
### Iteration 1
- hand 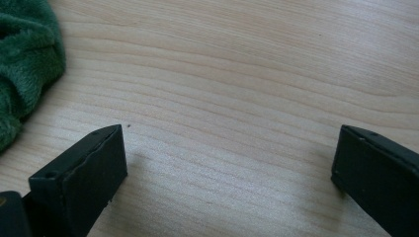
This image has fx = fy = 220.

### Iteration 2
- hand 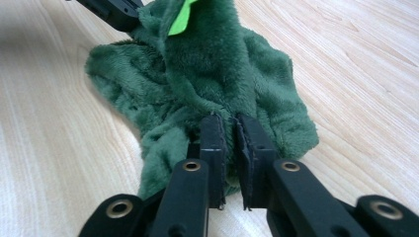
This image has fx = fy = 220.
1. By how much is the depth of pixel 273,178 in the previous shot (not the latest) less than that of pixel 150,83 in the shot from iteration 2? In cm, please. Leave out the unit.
6.3
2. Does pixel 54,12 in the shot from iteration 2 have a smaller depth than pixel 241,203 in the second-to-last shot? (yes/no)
no
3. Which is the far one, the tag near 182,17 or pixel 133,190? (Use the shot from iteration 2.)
pixel 133,190
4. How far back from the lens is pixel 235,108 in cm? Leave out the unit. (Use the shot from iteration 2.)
10.4
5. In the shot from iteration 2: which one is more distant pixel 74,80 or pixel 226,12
pixel 74,80
